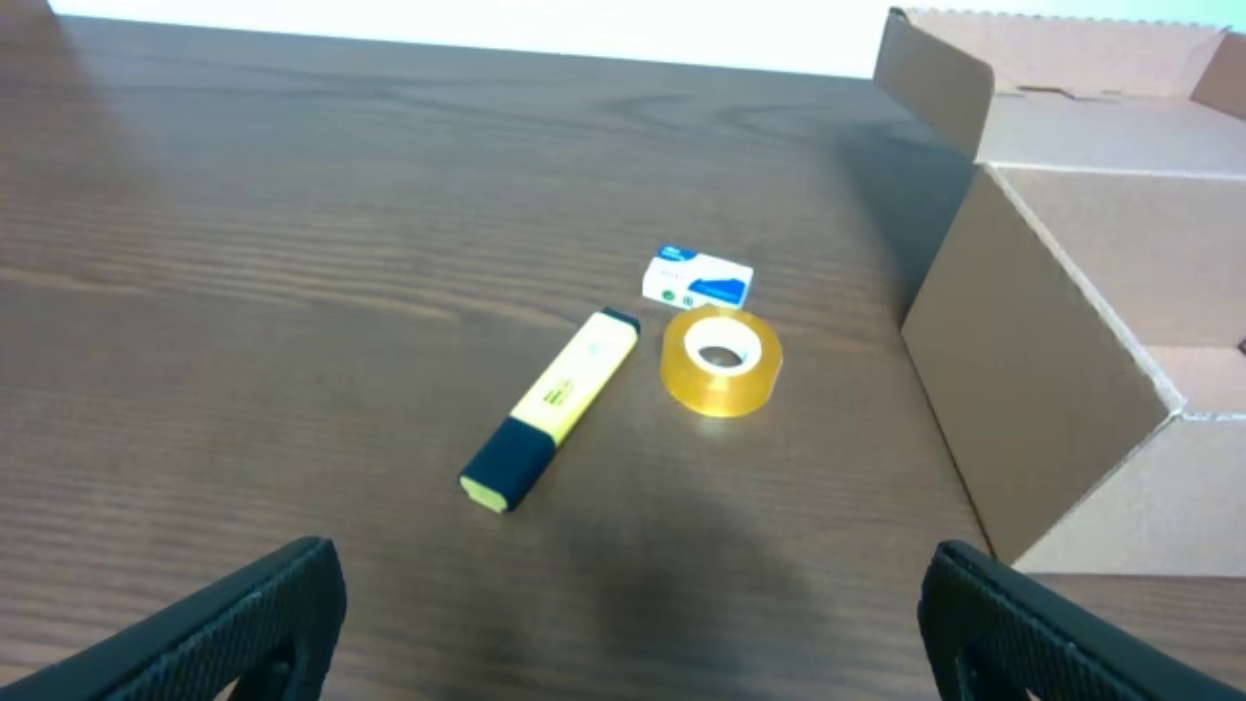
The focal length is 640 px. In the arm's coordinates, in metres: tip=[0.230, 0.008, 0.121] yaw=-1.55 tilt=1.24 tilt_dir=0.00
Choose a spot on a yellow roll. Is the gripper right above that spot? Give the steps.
Yellow roll: pixel (725, 392)
Where the gripper would land: below the picture
Offset right in the picture ~ 0.051 m
Offset up in the picture ~ 0.142 m
Picture right, in the arm's axes = (cos(yaw), sin(yaw)) = (cos(-1.55), sin(-1.55)) = (0.021, -1.000)
Picture up, in the arm's axes = (-sin(yaw), cos(yaw)) = (1.000, 0.021)
Move = offset right * picture right + offset up * picture up = 0.051 * (0.021, -1.000) + 0.142 * (1.000, 0.021) = (0.143, -0.048) m
New position = tip + move = (0.230, 0.008) + (0.143, -0.048) = (0.373, -0.040) m
Distance to move = sqrt(0.143**2 + (-0.048)**2) = 0.151 m
Lined up (within 0.02 m)? 0.151 >= 0.02, so no
